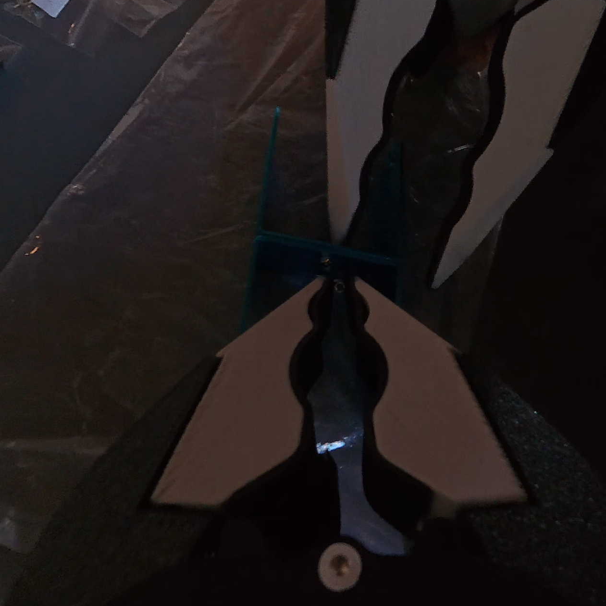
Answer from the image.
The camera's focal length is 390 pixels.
Input: Depth of the spot at (129, 16) from the viewer?
Options: 19.0 cm | 12.9 cm
Output: 19.0 cm
Input: Depth reading at the spot at (168, 522)?
Options: 12.0 cm | 23.2 cm | 6.2 cm | 45.1 cm
Output: 6.2 cm
Input: Can you tell how far the spot at (267, 282) is from the camera?
Options: 7.4 cm | 76.6 cm | 16.1 cm | 35.1 cm
Output: 16.1 cm
Input: Could you figure out which of the spot at (10, 99) and the spot at (153, 370) is farther away?
Options: the spot at (10, 99) | the spot at (153, 370)
Output: the spot at (10, 99)
Input: Give me the range from the camera to the spot at (455, 240).
Options: 29.5 cm | 6.7 cm | 14.0 cm
Output: 14.0 cm
Input: Estimate the camera's range to the spot at (335, 141).
Options: 30.8 cm | 14.1 cm
Output: 14.1 cm
Input: From the spot at (267, 282), how far is the spot at (168, 522)?
Options: 10.8 cm | 3.2 cm | 5.9 cm
Output: 10.8 cm
